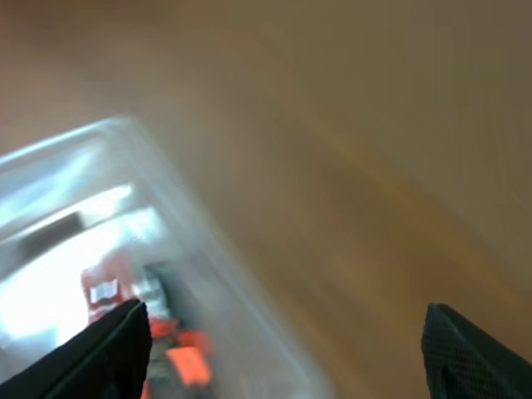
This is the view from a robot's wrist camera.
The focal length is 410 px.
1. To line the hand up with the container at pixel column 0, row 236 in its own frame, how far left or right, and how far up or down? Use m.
left: 0.286 meters, down: 0.155 meters
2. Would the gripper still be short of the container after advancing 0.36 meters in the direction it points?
no
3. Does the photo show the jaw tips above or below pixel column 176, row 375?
above
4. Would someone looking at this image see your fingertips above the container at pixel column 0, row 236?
no
